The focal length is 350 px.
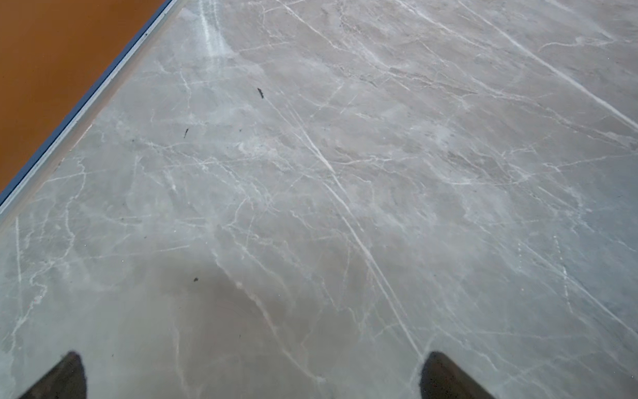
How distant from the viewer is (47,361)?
0.157m

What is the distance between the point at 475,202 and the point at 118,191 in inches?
8.84

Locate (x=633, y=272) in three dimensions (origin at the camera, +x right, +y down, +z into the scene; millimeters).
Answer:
(156, 33, 214)

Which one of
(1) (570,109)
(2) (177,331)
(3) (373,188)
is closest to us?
(2) (177,331)

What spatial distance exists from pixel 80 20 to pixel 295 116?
0.726 feet

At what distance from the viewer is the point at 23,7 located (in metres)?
0.220

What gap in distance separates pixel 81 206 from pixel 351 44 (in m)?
0.246

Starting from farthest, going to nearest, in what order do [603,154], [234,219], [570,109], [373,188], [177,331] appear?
[570,109] → [603,154] → [373,188] → [234,219] → [177,331]

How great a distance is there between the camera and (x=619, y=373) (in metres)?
0.188

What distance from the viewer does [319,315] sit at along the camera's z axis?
0.604ft

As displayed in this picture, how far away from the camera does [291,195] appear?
0.219 metres

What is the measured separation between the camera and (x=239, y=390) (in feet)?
0.534

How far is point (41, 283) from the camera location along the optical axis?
175 mm

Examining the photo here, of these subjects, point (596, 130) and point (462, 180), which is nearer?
point (462, 180)

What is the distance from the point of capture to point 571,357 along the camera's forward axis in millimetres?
189

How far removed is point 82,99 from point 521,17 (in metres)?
0.410

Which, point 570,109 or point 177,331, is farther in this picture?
point 570,109

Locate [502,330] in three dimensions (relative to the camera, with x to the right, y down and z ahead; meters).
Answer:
(0.085, 0.058, 0.191)

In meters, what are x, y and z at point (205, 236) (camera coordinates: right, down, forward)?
(-0.069, 0.020, 0.199)

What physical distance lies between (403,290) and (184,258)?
4.73 inches

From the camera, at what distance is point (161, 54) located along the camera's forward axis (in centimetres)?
28.5

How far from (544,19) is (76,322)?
0.419 m

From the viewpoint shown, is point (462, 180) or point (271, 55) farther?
point (271, 55)
